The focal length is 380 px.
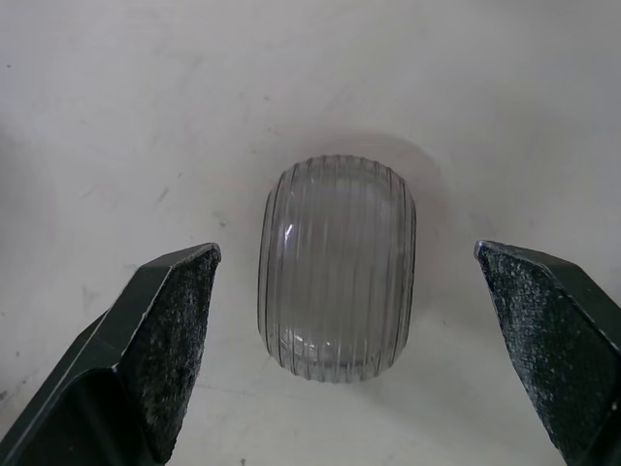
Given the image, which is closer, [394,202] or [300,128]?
[394,202]

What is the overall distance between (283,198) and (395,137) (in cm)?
5.0

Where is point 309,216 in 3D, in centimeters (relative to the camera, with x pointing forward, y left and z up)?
(10.4, 0.1, 0.5)

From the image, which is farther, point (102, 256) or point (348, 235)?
point (102, 256)

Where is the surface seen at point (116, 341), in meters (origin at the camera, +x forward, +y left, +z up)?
(0.059, 0.030, -0.017)

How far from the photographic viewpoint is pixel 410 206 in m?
0.11

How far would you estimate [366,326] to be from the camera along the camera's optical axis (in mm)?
102

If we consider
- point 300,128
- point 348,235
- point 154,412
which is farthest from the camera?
point 300,128

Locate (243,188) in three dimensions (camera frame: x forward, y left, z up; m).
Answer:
(0.135, 0.024, 0.016)

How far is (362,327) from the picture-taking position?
10.2cm

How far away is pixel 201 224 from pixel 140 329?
0.08 m

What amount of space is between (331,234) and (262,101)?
6.3 centimetres

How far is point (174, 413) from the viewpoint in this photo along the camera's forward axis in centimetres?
7.0

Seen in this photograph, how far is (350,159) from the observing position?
11.4 centimetres

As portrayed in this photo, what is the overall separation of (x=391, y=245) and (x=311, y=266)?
22 millimetres

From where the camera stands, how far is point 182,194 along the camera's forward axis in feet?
0.45

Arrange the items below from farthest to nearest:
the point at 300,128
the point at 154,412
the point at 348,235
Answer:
the point at 300,128
the point at 348,235
the point at 154,412

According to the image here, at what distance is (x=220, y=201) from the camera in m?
0.14

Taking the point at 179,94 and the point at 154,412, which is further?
the point at 179,94

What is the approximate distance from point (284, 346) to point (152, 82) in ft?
0.35

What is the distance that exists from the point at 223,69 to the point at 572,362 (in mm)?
136

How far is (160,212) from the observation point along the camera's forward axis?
136 millimetres

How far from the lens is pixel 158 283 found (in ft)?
0.23
